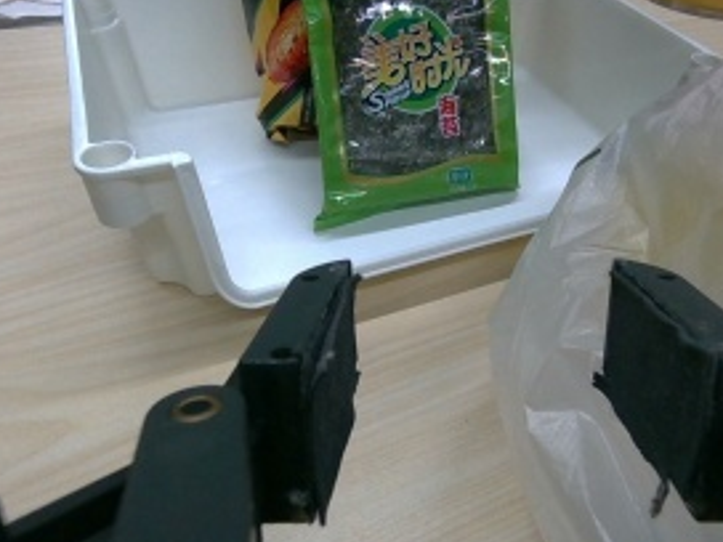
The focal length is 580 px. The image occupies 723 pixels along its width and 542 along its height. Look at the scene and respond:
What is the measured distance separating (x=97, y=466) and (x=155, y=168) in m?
0.102

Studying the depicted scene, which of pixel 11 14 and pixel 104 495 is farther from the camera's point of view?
pixel 11 14

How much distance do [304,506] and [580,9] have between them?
0.366m

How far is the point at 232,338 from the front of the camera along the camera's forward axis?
24.6 centimetres

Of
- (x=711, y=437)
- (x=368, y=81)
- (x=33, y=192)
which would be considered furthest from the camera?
(x=33, y=192)

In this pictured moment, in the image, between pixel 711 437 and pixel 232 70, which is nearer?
pixel 711 437

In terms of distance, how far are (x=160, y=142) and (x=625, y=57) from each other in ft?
0.898

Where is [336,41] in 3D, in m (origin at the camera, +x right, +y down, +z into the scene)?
(-0.011, -0.103, 0.261)

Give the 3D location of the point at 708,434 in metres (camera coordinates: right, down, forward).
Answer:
(0.044, 0.021, 0.068)

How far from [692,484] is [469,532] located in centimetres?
13.1

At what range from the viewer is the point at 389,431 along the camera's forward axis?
0.705ft

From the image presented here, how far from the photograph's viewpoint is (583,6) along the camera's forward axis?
0.345m

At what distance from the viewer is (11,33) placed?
17.40 inches

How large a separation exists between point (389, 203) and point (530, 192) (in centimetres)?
8.7

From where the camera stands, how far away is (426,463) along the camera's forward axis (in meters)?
0.206

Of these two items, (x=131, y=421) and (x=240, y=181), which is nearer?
(x=131, y=421)

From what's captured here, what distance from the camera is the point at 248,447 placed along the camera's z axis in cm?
6.4

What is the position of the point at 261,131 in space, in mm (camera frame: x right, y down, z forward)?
(-58, -83, 353)

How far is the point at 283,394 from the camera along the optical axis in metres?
0.074

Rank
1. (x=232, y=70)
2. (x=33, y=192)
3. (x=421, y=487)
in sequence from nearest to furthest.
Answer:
(x=421, y=487) < (x=33, y=192) < (x=232, y=70)

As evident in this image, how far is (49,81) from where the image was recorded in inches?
15.54

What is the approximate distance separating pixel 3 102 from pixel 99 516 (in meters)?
0.379

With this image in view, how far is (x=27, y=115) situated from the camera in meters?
0.365
